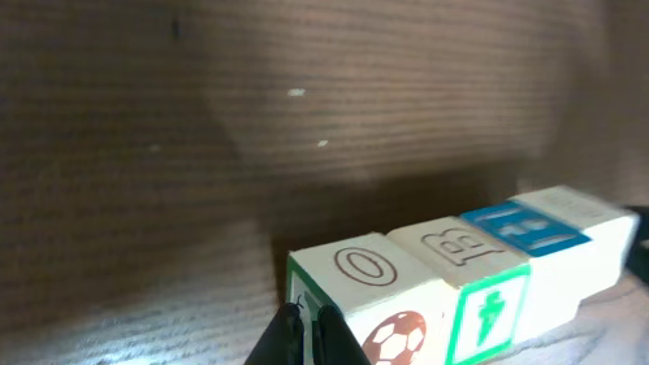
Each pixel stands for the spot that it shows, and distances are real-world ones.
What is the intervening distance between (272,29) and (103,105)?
51 millimetres

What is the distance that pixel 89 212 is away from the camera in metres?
0.10

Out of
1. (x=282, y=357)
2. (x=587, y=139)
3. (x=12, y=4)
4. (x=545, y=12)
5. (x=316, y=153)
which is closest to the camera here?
(x=282, y=357)

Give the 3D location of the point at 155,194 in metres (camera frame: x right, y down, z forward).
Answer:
(-0.044, 0.003, 0.107)

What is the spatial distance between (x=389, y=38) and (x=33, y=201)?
116mm

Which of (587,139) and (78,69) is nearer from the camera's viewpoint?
(78,69)

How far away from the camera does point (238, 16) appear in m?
0.12

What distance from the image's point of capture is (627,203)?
0.805ft

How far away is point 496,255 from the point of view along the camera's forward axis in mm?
122

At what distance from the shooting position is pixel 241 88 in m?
0.12

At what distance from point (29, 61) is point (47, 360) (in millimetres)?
69

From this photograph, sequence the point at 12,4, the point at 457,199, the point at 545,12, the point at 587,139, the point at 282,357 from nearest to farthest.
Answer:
the point at 282,357 < the point at 12,4 < the point at 457,199 < the point at 545,12 < the point at 587,139

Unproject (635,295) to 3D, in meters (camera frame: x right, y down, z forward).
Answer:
(0.186, 0.068, 0.258)

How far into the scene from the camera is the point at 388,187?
0.489 ft

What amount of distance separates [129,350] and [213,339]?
22 mm

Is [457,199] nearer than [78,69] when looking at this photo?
No

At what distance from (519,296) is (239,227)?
82mm

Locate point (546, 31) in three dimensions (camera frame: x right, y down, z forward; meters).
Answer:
(0.101, -0.069, 0.194)

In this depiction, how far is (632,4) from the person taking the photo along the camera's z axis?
0.23 m

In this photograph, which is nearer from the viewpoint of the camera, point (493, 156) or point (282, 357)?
point (282, 357)

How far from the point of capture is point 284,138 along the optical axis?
0.13m

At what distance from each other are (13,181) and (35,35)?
0.03m

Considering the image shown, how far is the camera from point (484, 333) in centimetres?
11.9
